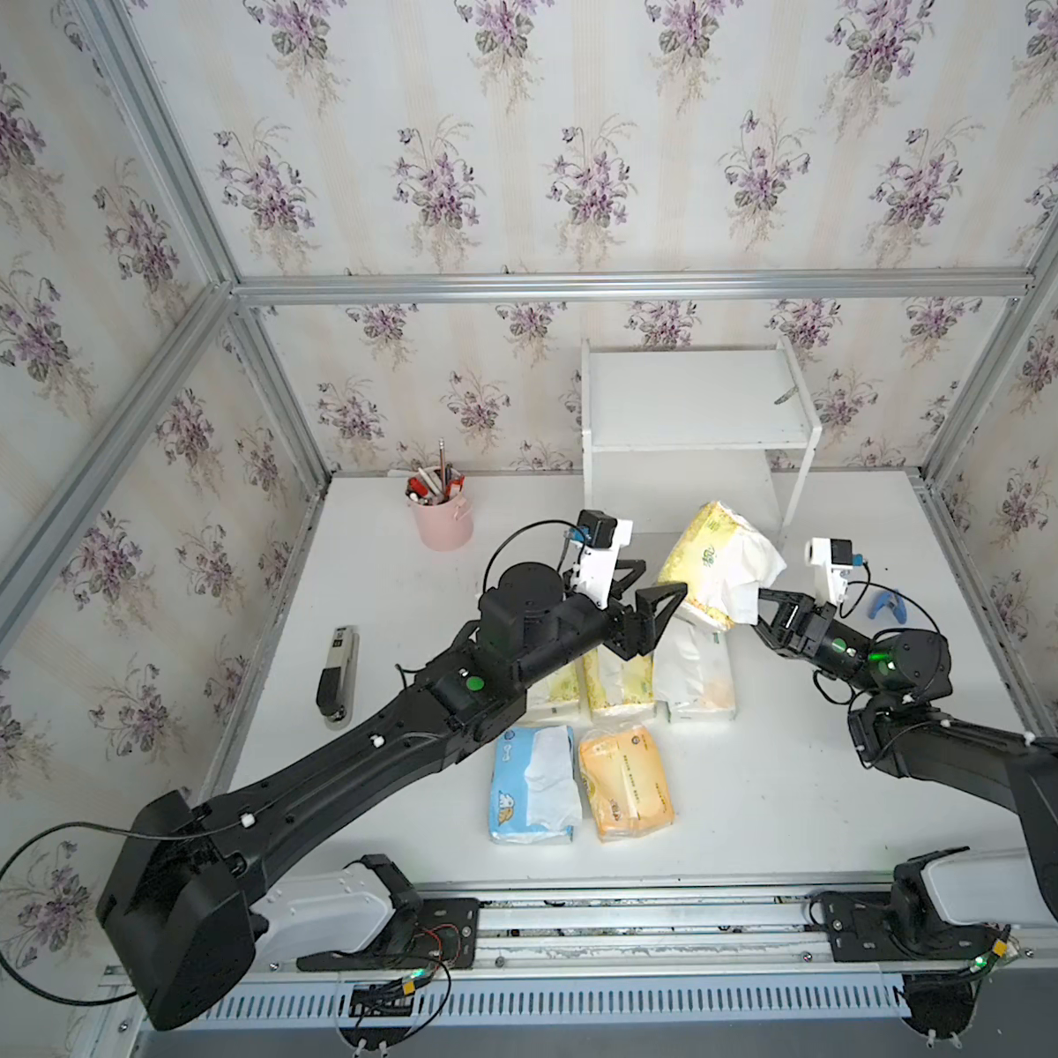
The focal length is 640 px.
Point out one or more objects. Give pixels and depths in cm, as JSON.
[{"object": "blue tissue pack", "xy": [534, 790], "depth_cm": 79.6}, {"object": "orange tissue pack", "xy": [622, 768], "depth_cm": 84.1}, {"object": "red pens in cup", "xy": [430, 487], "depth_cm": 107.0}, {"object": "pink pen cup", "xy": [450, 524], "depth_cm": 105.7}, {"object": "black stapler", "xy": [338, 693], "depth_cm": 88.2}, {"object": "white two-tier shelf", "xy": [674, 432], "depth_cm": 80.7}]
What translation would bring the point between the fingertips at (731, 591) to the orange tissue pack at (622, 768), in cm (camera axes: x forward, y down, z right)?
11.1, 24.1, -12.0
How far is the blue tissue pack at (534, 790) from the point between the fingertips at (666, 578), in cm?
32.2
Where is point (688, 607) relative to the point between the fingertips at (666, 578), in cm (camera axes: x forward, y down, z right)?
-0.6, 3.1, 2.3
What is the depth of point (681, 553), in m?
0.703
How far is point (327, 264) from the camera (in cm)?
95.4
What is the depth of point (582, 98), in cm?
80.7
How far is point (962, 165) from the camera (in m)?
0.871
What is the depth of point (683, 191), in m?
0.890
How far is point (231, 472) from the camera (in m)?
0.998
